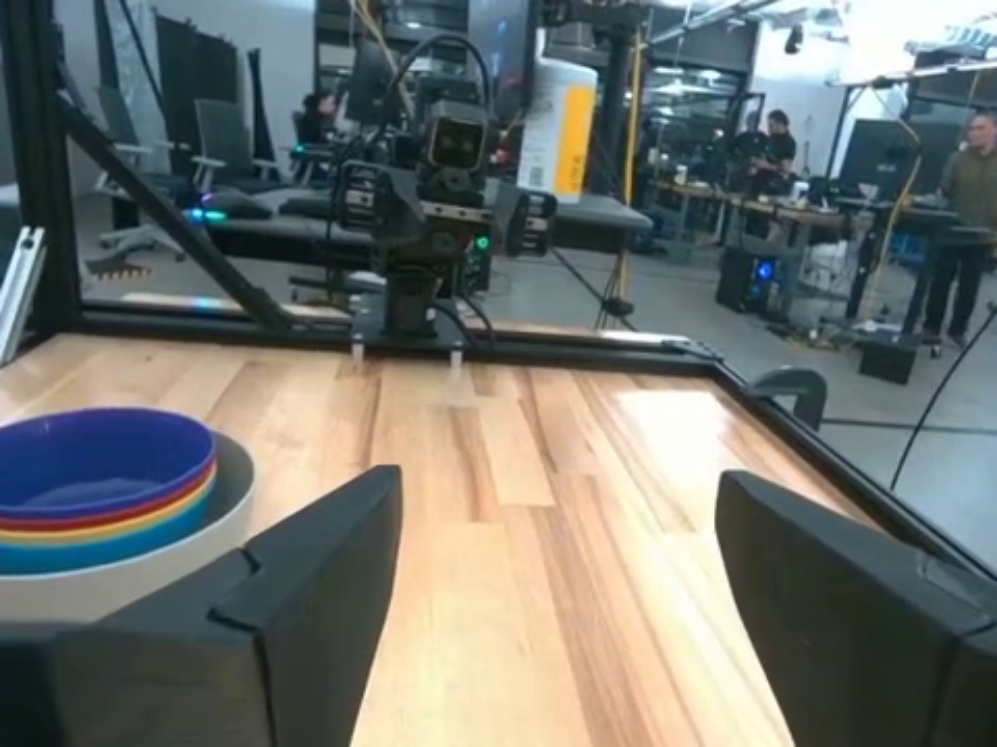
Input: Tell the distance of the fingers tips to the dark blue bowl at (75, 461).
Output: 36.3 cm.
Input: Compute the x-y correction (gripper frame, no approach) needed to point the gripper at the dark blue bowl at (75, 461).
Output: Left 25.1 cm, down 11.8 cm.
